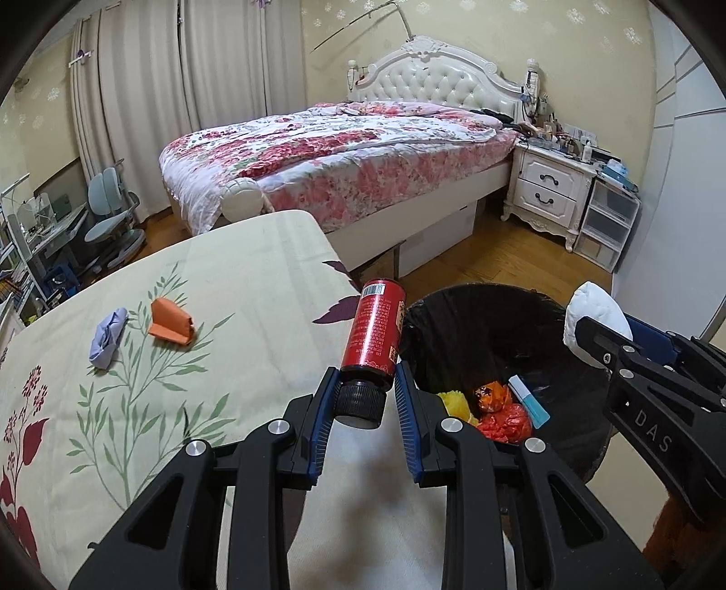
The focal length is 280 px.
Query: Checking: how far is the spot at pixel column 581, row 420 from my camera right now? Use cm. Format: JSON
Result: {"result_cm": 21.8}
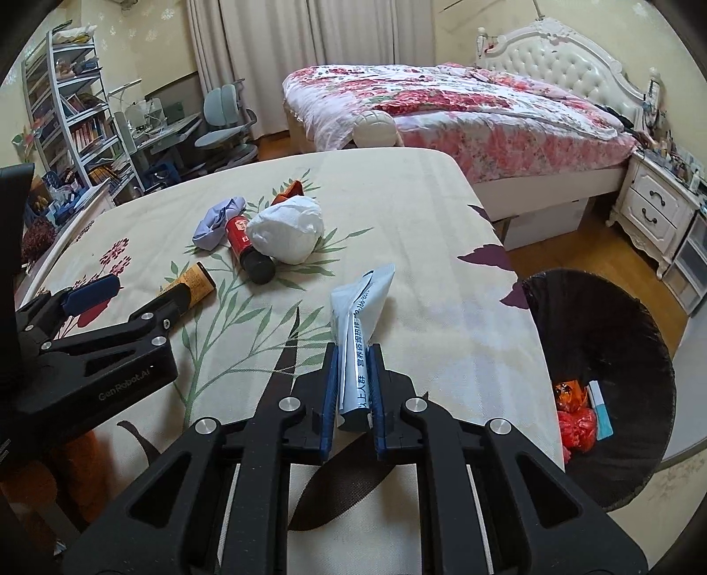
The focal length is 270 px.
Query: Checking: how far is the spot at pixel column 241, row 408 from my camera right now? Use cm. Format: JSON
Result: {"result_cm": 12.4}
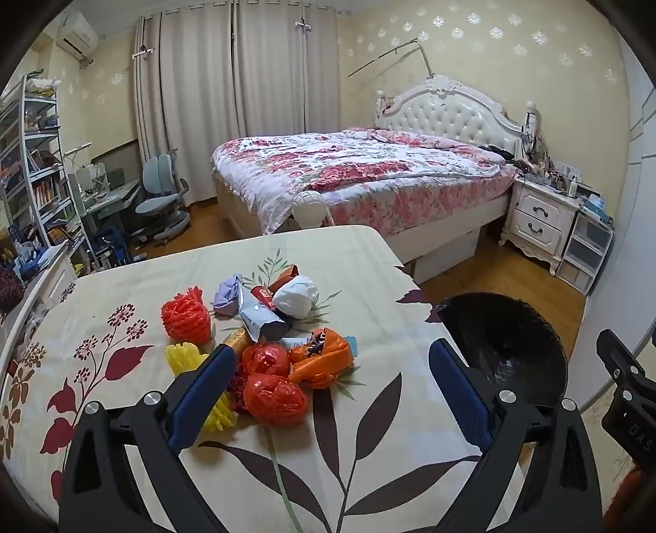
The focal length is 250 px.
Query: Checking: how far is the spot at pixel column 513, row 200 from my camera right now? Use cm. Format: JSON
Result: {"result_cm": 138.3}
